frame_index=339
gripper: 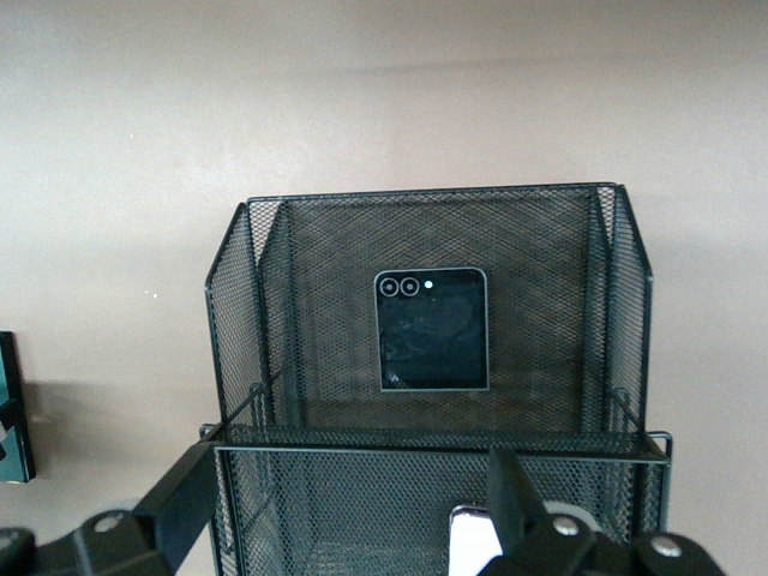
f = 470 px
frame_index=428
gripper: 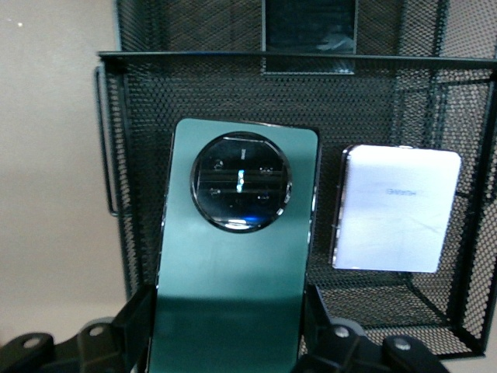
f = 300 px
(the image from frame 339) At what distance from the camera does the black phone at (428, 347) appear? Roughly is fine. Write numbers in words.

three hundred two millimetres

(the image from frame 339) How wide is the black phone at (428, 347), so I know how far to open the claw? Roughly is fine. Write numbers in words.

seventy-one millimetres

